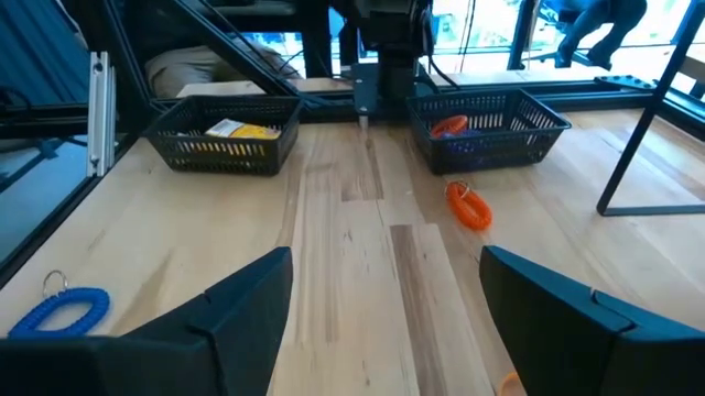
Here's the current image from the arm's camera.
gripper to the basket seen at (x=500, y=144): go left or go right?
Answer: Right.
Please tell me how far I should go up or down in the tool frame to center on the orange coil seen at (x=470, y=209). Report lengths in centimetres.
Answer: 7.6 cm down.
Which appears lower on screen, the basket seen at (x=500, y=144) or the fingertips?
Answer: The fingertips.
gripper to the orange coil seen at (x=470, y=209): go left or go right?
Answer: Right.
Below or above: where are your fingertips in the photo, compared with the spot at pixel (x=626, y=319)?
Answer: Above.
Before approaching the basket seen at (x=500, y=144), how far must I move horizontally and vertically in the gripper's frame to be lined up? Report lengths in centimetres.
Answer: 13.6 cm right, then 2.4 cm down.
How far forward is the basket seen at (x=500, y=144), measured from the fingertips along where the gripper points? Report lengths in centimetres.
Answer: 27.5 cm.
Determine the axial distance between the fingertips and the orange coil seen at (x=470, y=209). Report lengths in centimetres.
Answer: 22.2 cm.
